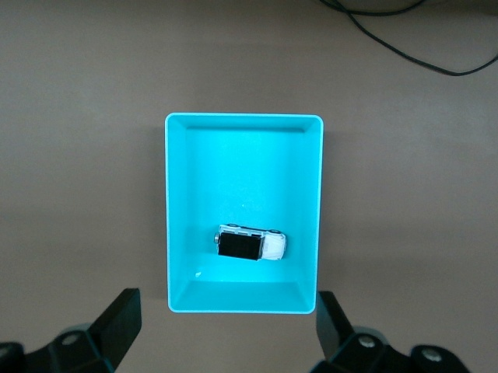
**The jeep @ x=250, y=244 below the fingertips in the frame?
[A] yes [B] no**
B

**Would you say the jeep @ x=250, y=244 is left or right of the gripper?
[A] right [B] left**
A

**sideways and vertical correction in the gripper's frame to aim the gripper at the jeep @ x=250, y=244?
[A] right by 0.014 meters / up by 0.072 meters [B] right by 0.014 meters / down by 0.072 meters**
B

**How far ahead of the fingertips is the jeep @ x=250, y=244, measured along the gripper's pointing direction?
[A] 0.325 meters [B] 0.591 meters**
A

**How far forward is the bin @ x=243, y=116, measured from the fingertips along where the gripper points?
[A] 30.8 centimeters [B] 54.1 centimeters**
A

